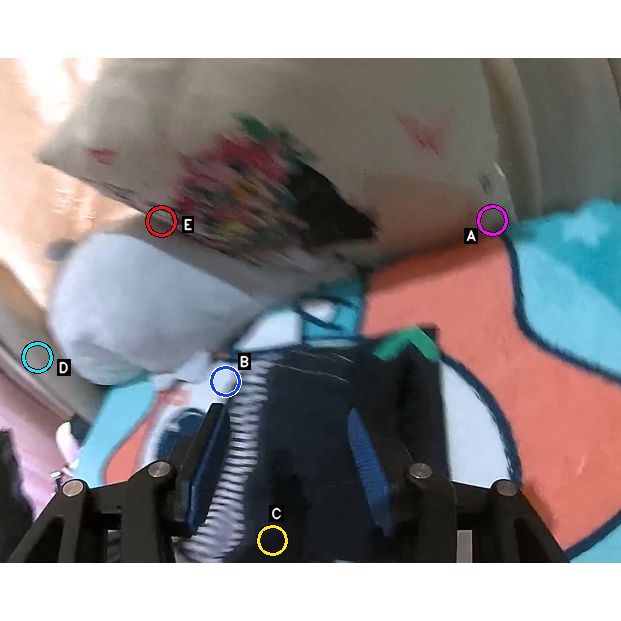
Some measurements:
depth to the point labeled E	0.253 m.
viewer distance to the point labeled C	0.111 m.
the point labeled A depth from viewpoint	0.221 m.
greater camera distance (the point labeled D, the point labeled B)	The point labeled D.
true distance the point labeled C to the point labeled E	0.269 m.
